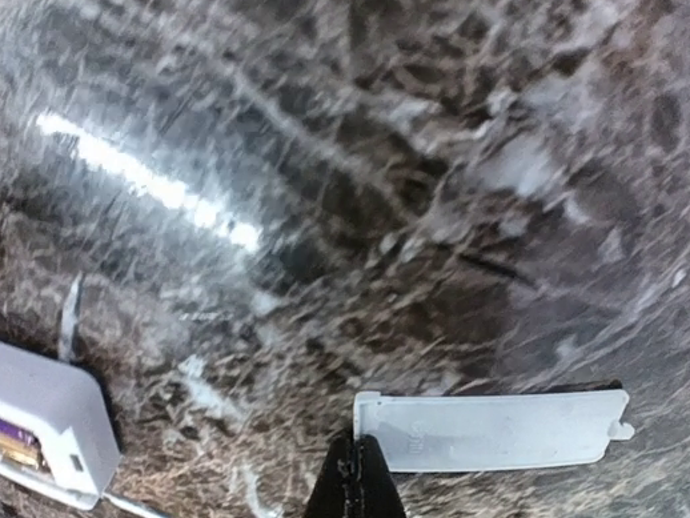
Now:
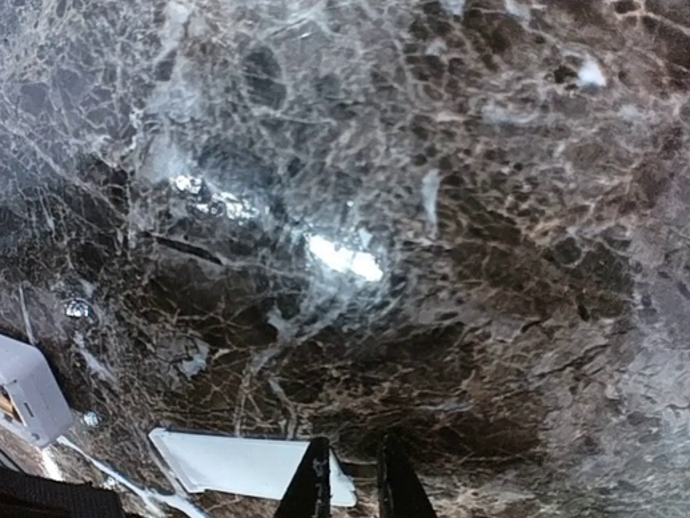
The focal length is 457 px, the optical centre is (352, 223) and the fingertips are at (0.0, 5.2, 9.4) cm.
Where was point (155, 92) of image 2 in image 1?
[543, 83]
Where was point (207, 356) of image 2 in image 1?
[450, 388]
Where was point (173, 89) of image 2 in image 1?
[571, 90]
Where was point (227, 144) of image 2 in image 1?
[608, 171]
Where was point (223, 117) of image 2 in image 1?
[616, 144]
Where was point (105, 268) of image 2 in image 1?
[327, 280]
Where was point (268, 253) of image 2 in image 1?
[598, 284]
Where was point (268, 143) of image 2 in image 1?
[646, 184]
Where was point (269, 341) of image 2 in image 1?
[544, 368]
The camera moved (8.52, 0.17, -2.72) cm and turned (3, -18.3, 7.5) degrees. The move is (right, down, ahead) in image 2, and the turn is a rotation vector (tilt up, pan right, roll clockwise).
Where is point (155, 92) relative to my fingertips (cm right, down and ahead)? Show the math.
In image 1: (543, 83)
Lens distortion: significant, but it mostly cancels in the depth
With the camera's turn undone = (543, 83) rotated by (-3, 18.3, -7.5) degrees = (718, 44)
Disparity in x = 718 - 155 = 563 px
Pixels from centre = 718 - 352 = 366 px
Depth = (focal length * move right - pixels from centre * move ahead) / disparity = (457 * 8.52 - 366 * (-2.72)) / 563 = (3893.64 - (-995.52)) / 563 = 4889.16 / 563 = 8.7 cm
Right of the camera ~ -4.1 cm
Down from the camera ~ -2.7 cm
Offset = (right, down, depth) - fingertips = (-4.1, -2.7, 8.7) - (0.0, 5.2, 9.4) = (-4.1, -7.9, -0.7) cm
Between the fingers? no
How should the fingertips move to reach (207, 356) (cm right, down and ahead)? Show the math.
In image 1: (450, 388)
Lens distortion: small
With the camera's turn undone = (450, 388) rotated by (-3, 18.3, -7.5) degrees = (652, 415)
Disparity in x = 652 - 207 = 445 px
Pixels from centre = 652 - 352 = 300 px
Depth = (focal length * move right - pixels from centre * move ahead) / disparity = (457 * 8.52 - 300 * (-2.72)) / 445 = (3893.64 - (-816)) / 445 = 4709.64 / 445 = 10.6 cm
Right of the camera ~ -3.6 cm
Down from the camera ~ 3.3 cm
Offset = (right, down, depth) - fingertips = (-3.6, 3.3, 10.6) - (0.0, 5.2, 9.4) = (-3.6, -1.9, 1.2) cm
Between the fingers? no
